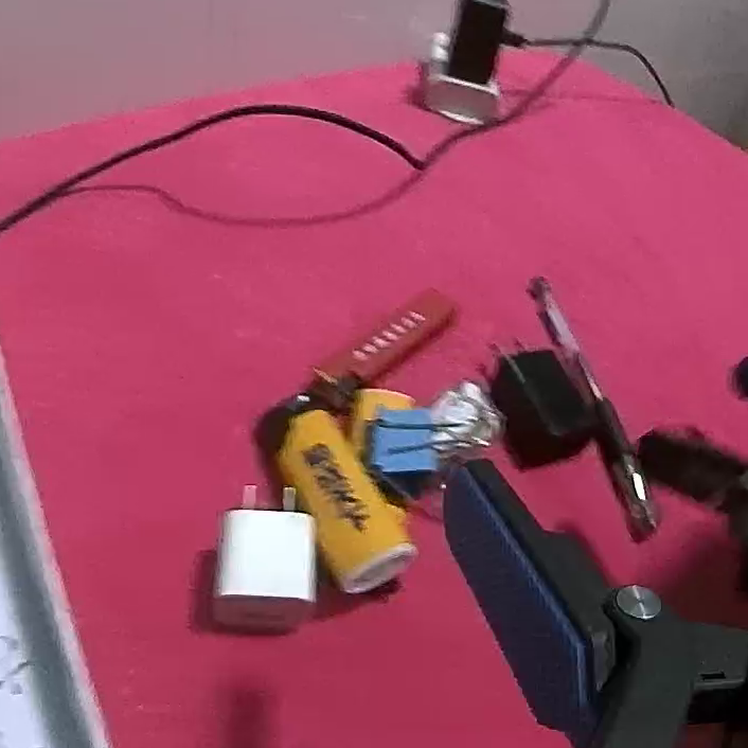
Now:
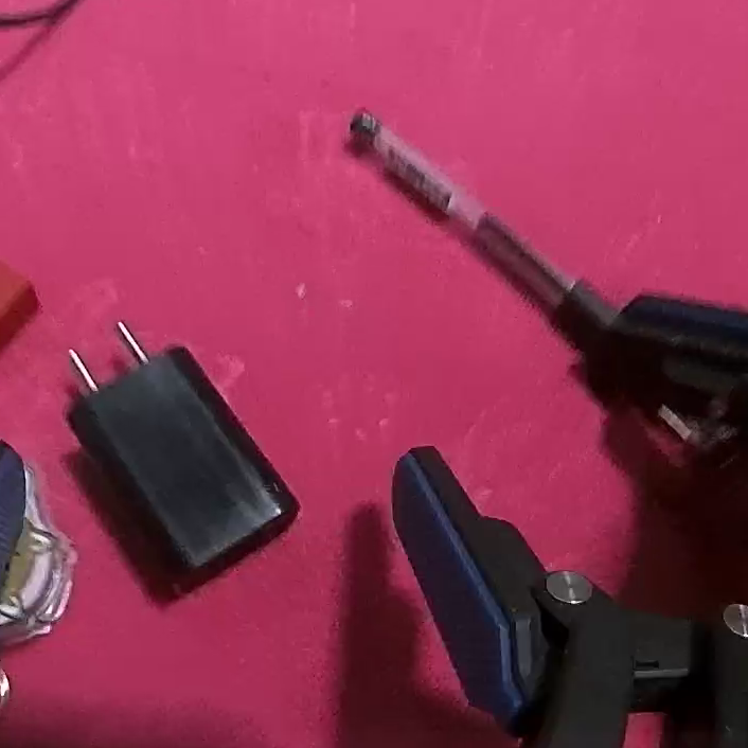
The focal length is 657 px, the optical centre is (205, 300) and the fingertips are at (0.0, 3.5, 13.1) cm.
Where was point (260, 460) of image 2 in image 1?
[586, 400]
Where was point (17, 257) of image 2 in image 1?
[449, 294]
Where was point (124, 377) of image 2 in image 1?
[523, 354]
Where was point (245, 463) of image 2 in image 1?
[583, 398]
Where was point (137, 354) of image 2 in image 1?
[525, 349]
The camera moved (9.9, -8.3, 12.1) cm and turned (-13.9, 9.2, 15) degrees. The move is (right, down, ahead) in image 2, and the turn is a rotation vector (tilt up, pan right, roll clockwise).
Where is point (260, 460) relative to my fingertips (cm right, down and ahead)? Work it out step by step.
Match in image 1: (586, 400)
Lens distortion: noticeable, but triangulation still works here
Corrected for the turn = (586, 400) rotated by (13.9, -9.2, -15) degrees = (451, 157)
Parallax in y = 157 − 460 = -303 px
Pixels from centre = 157 − 300 = -143 px
Depth = (focal length × move down − pixels from centre × move ahead) / parallax = (657 × (-8.3) − (-143) × 12.1) / (-303) = (-5453.1 − (-1730.3)) / (-303) = -3722.8 / (-303) = 12.3 cm
Right of the camera = (x − centre x) × depth / focal length = (260 − 205) × 12.3 / 657 = 1.0 cm
Down from the camera = (y − centre y) × depth / focal length = (460 − 300) × 12.3 / 657 = 3.0 cm
From the fingertips = (right, down, depth) − fingertips = (1.0, 3.0, 12.3) − (0.0, 3.5, 13.1) = (1.0, -0.5, -0.8) cm
Would closing now pinch that exact spot? yes
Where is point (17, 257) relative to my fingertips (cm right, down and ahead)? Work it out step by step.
Match in image 1: (449, 294)
Lens distortion: small
Corrected for the turn = (449, 294) rotated by (13.9, -9.2, -15) degrees = (313, 86)
Parallax in x = 313 − 17 = 296 px
Pixels from centre = 313 − 205 = 108 px
Depth = (focal length × move right − pixels from centre × move ahead) / parallax = (657 × 9.9 − 108 × 12.1) / 296 = (6504.3 − 1306.8) / 296 = 5197.5 / 296 = 17.6 cm
Right of the camera ≈ -5.2 cm
Down from the camera ≈ -1.2 cm
From the fingertips = (right, down, depth) − fingertips = (-5.2, -1.2, 17.6) − (0.0, 3.5, 13.1) = (-5.2, -4.7, 4.5) cm
Would closing now pinch that exact spot? no
